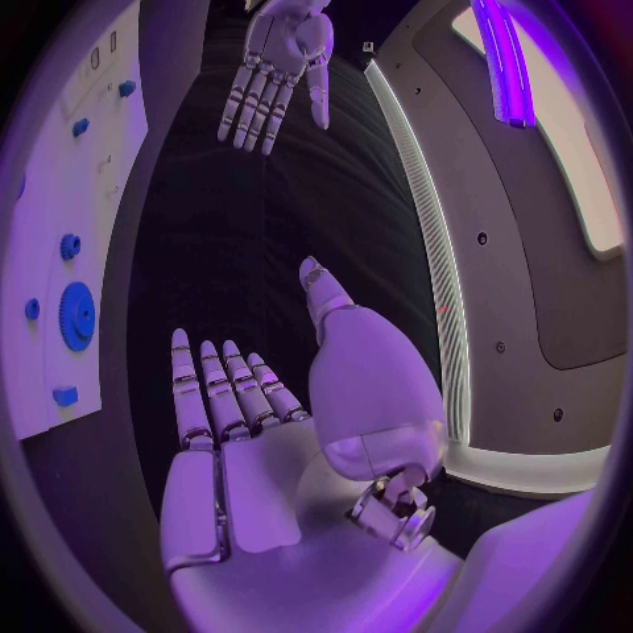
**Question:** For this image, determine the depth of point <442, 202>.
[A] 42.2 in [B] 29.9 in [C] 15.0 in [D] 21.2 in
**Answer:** [A] 42.2 in

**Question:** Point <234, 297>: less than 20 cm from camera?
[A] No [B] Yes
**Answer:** [A] No

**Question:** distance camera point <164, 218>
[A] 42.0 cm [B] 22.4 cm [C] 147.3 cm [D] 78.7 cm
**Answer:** [A] 42.0 cm

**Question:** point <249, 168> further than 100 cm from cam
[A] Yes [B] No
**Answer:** [B] No

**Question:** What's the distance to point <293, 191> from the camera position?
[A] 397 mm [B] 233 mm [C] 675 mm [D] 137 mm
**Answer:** [C] 675 mm

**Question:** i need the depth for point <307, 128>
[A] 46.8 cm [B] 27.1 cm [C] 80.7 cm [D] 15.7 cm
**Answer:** [C] 80.7 cm

